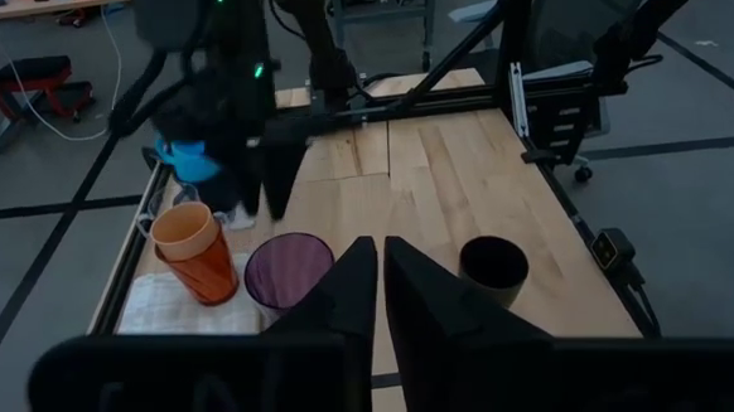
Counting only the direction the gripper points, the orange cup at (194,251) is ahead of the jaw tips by 0.350 metres.
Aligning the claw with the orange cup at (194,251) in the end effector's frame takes 0.201 metres left and 0.189 metres down.
